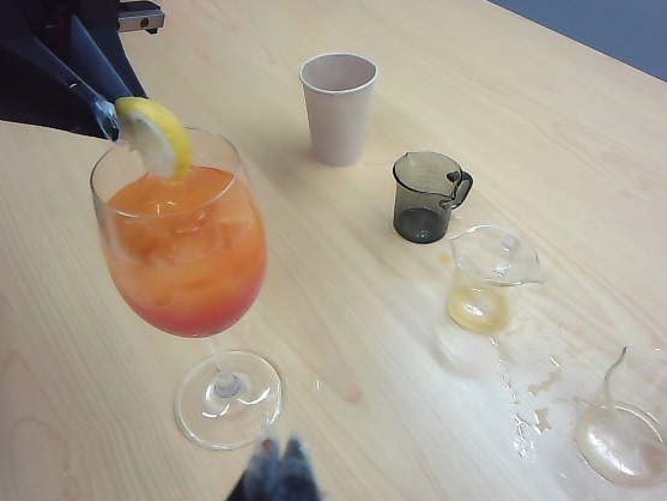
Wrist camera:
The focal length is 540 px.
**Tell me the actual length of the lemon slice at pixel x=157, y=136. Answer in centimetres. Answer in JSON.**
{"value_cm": 4.2}

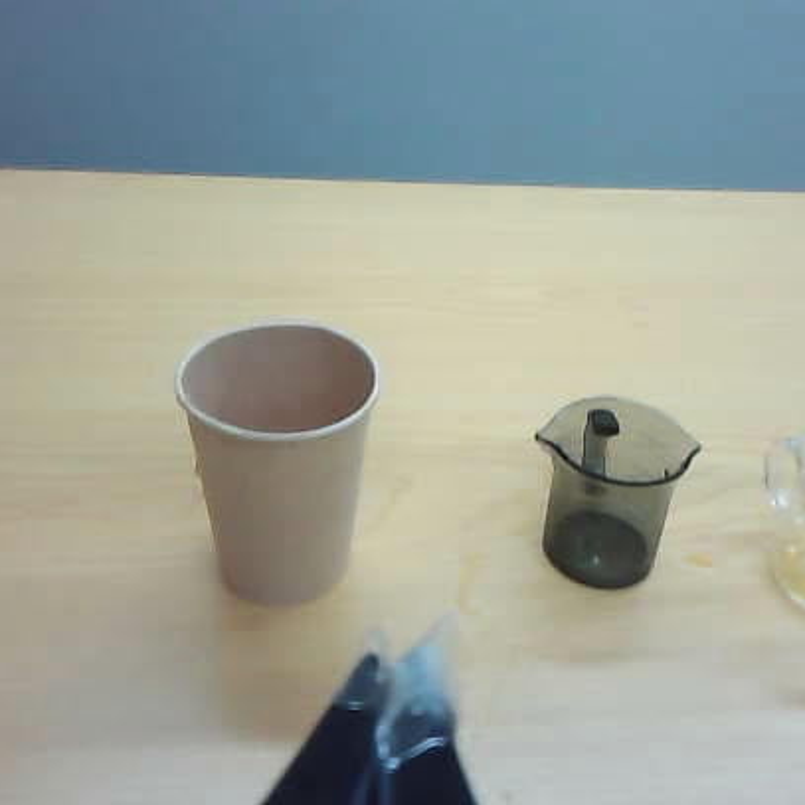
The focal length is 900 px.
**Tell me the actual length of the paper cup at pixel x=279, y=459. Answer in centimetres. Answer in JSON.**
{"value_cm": 11.1}

